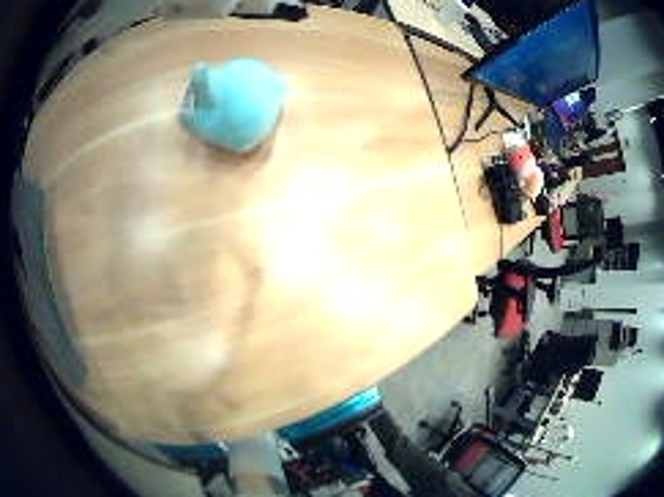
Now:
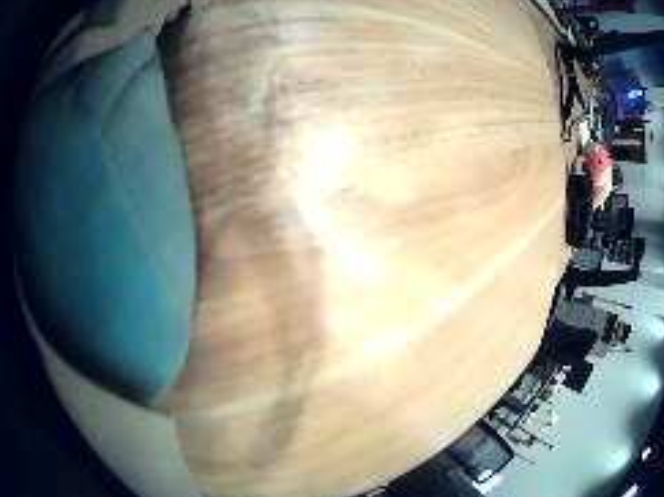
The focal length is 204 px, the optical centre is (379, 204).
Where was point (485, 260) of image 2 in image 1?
[364, 177]
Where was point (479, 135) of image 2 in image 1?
[355, 130]
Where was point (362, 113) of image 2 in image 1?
[309, 123]
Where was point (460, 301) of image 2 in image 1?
[352, 191]
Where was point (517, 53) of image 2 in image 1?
[391, 95]
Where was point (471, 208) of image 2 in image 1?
[352, 154]
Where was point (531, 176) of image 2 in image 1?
[398, 149]
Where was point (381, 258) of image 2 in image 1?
[314, 161]
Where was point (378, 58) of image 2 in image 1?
[315, 109]
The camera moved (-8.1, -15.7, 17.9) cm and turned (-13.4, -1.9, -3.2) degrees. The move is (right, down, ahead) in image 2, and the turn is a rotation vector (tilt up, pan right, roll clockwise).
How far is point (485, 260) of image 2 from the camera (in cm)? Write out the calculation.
Match in image 1: (364, 177)
Lens distortion: too large to triangulate
Depth ≈ 12.8 cm
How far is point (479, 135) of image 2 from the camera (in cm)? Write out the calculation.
Match in image 1: (355, 130)
Lens distortion: too large to triangulate
Depth ≈ 11.3 cm
